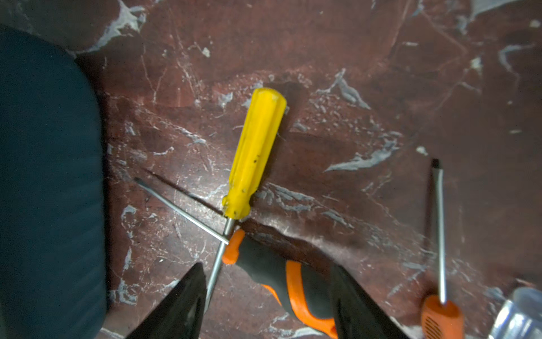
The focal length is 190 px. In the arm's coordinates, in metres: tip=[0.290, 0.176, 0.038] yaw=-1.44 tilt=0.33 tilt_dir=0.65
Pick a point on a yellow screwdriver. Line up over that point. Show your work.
Yellow screwdriver: pixel (268, 102)
Where the gripper would land: (271, 258)
Error right in the picture: about -0.001 m
Error up in the picture: about 0.078 m
Picture right, in the arm's axes = (cos(yaw), sin(yaw)) = (cos(-1.44), sin(-1.44)) = (0.130, -0.991)
Picture up, in the arm's axes = (-sin(yaw), cos(yaw)) = (0.991, 0.130)
Move = error right * picture right + error up * picture up = -0.001 * (0.130, -0.991) + 0.078 * (0.991, 0.130) = (0.077, 0.011) m
New position = tip + move = (0.290, 0.176) + (0.077, 0.011) = (0.367, 0.187) m
Length of the move = sqrt(0.077^2 + 0.011^2) = 0.078 m
Already lined up (within 0.02 m)? 0.078 >= 0.02, so no
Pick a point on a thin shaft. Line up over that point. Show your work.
Thin shaft: pixel (140, 181)
Where the gripper would land: (271, 258)
Error right in the picture: about -0.095 m
Error up in the picture: about 0.033 m
Picture right, in the arm's axes = (cos(yaw), sin(yaw)) = (cos(-1.44), sin(-1.44)) = (0.130, -0.991)
Picture up, in the arm's axes = (-sin(yaw), cos(yaw)) = (0.991, 0.130)
Move = error right * picture right + error up * picture up = -0.095 * (0.130, -0.991) + 0.033 * (0.991, 0.130) = (0.020, 0.098) m
New position = tip + move = (0.290, 0.176) + (0.020, 0.098) = (0.310, 0.274) m
Length of the move = sqrt(0.020^2 + 0.098^2) = 0.100 m
Already lined up (within 0.02 m)? 0.100 >= 0.02, so no
